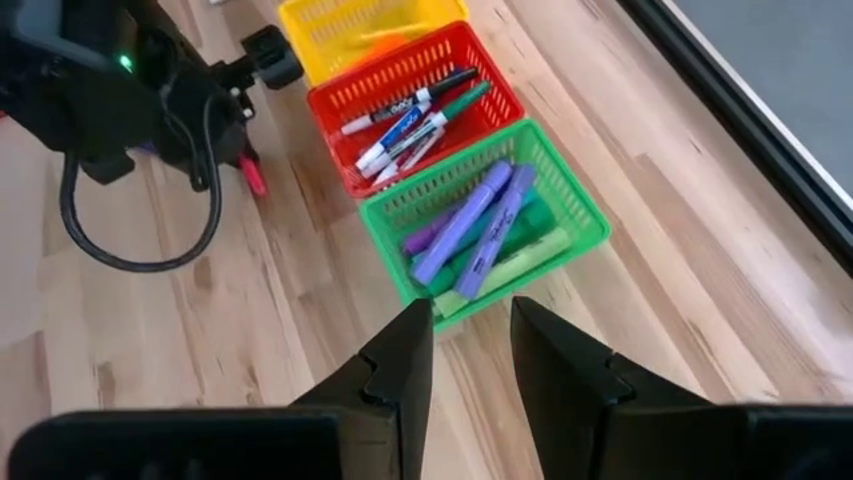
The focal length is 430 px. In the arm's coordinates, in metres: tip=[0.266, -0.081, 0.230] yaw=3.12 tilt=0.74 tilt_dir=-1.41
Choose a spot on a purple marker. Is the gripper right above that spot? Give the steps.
Purple marker: pixel (440, 252)
Where the gripper would land: (499, 374)
Gap right in the picture ~ -0.040 m
Gap up in the picture ~ 0.087 m
Picture right, in the arm's axes = (cos(yaw), sin(yaw)) = (cos(3.12), sin(3.12)) = (-1.000, 0.022)
Picture up, in the arm's axes = (-sin(yaw), cos(yaw)) = (-0.022, -1.000)
Move = gap right * picture right + gap up * picture up = -0.040 * (-1.000, 0.022) + 0.087 * (-0.022, -1.000) = (0.038, -0.088) m
Target = tip + move = (0.266, -0.081) + (0.038, -0.088) = (0.304, -0.169) m
Distance to move = sqrt(0.038**2 + (-0.088)**2) = 0.096 m
Lined up (within 0.02 m)? 0.096 >= 0.02, so no
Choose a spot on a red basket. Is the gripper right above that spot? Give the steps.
Red basket: pixel (419, 64)
Where the gripper would land: (499, 374)
Gap right in the picture ~ -0.057 m
Gap up in the picture ~ 0.263 m
Picture right, in the arm's axes = (cos(yaw), sin(yaw)) = (cos(3.12), sin(3.12)) = (-1.000, 0.022)
Picture up, in the arm's axes = (-sin(yaw), cos(yaw)) = (-0.022, -1.000)
Move = gap right * picture right + gap up * picture up = -0.057 * (-1.000, 0.022) + 0.263 * (-0.022, -1.000) = (0.051, -0.264) m
Target = tip + move = (0.266, -0.081) + (0.051, -0.264) = (0.317, -0.345) m
Distance to move = sqrt(0.051**2 + (-0.264)**2) = 0.269 m
Lined up (within 0.02 m)? 0.269 >= 0.02, so no
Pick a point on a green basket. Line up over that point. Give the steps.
Green basket: pixel (409, 204)
Where the gripper would land: (499, 374)
Gap right in the picture ~ -0.065 m
Gap up in the picture ~ 0.130 m
Picture right, in the arm's axes = (cos(yaw), sin(yaw)) = (cos(3.12), sin(3.12)) = (-1.000, 0.022)
Picture up, in the arm's axes = (-sin(yaw), cos(yaw)) = (-0.022, -1.000)
Move = gap right * picture right + gap up * picture up = -0.065 * (-1.000, 0.022) + 0.130 * (-0.022, -1.000) = (0.062, -0.131) m
Target = tip + move = (0.266, -0.081) + (0.062, -0.131) = (0.328, -0.212) m
Distance to move = sqrt(0.062**2 + (-0.131)**2) = 0.145 m
Already lined up (within 0.02 m)? 0.145 >= 0.02, so no
